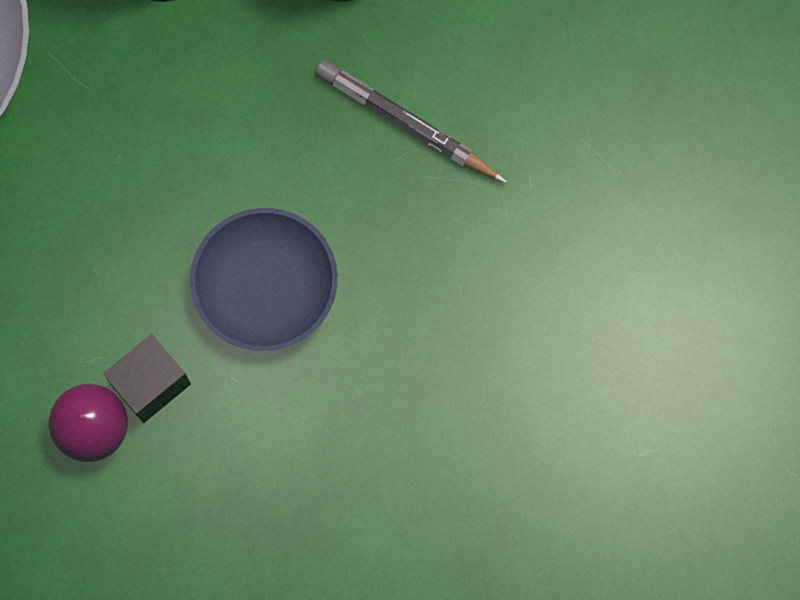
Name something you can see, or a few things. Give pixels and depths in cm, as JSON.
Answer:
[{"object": "bowl", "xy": [263, 279], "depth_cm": 112.2}, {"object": "block", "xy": [147, 378], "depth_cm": 107.9}]

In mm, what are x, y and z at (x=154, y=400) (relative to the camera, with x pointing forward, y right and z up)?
(1081, -133, -55)

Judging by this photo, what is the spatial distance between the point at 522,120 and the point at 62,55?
0.270 m

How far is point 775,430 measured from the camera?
1107mm

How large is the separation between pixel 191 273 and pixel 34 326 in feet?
0.312

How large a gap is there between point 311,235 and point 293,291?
0.033 meters

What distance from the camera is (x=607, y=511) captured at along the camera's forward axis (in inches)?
43.16

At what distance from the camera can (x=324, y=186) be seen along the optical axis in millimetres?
1139

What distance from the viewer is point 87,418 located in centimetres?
106.4

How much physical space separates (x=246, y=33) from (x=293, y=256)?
0.139 meters

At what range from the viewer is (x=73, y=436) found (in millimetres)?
1065

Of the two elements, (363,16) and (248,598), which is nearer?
(248,598)

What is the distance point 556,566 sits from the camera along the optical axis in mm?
1089

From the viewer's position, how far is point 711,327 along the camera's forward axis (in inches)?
44.11

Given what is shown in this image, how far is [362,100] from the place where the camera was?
114.3 centimetres

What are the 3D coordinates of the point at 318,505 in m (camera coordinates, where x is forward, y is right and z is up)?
(1.096, -0.045, -0.113)
